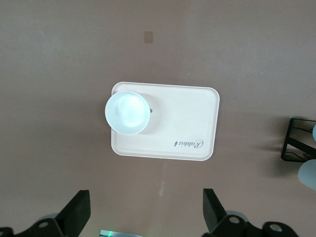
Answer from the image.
To reach the bowl at (127, 112), the hand has to go left.
Seen from the gripper's frame, the fingertips reach the tray at (187, 124) by moving 9.3 cm right, 1.7 cm up and 40.5 cm forward.
Projected onto the approach axis, the distance from the fingertips to the bowl at (127, 112) comes to 39.0 cm.
